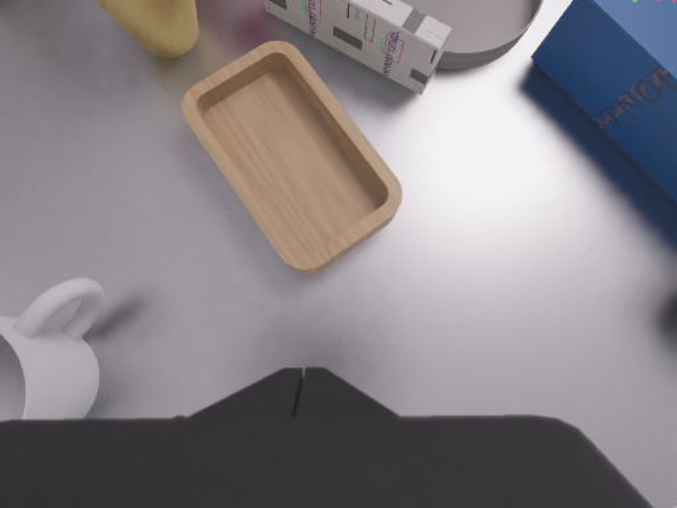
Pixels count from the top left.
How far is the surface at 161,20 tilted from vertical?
Approximately 7 deg.
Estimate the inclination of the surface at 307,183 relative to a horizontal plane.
Approximately 0 deg.
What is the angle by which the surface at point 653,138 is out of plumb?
Approximately 0 deg.
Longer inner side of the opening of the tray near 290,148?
Approximately 11.0 centimeters.
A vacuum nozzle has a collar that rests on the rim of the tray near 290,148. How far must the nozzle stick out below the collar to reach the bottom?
Approximately 1.4 centimeters.
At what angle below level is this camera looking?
Approximately 80 deg.
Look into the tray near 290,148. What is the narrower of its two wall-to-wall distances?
Approximately 6.1 centimeters.
